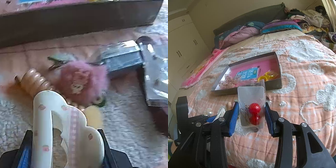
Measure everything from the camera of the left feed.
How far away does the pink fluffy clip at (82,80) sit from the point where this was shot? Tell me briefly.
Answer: The pink fluffy clip at (82,80) sits about 14.5 cm away.
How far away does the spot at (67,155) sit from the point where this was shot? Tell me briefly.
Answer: The spot at (67,155) sits about 10.1 cm away.
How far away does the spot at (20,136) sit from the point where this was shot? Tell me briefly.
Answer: The spot at (20,136) sits about 13.2 cm away.
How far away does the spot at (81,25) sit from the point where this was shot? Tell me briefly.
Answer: The spot at (81,25) sits about 19.8 cm away.
